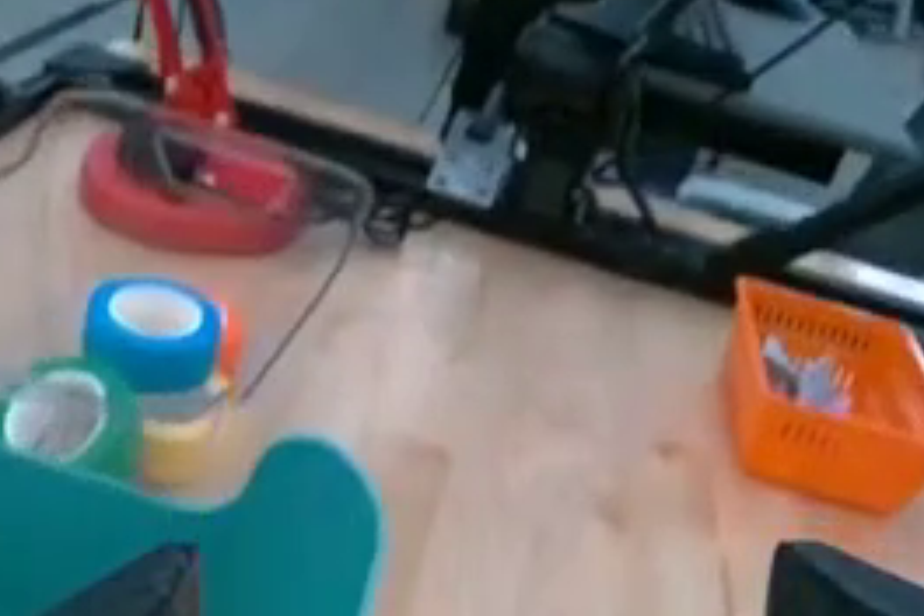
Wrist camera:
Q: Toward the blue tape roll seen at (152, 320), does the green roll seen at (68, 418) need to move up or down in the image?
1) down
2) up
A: 2)
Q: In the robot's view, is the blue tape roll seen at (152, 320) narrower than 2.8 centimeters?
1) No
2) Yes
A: 1)
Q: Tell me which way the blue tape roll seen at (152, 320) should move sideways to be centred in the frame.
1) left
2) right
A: 2)
